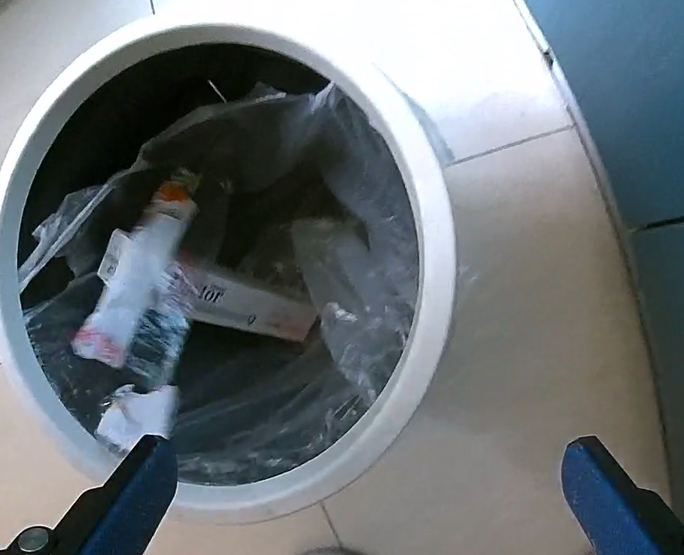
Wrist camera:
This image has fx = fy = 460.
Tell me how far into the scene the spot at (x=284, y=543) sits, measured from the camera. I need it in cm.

42.2 centimetres.

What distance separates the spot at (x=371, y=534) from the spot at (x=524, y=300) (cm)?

26.7 centimetres.

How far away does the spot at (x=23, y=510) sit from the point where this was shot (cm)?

47.5 centimetres.

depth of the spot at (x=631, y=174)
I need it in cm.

28.6 centimetres.

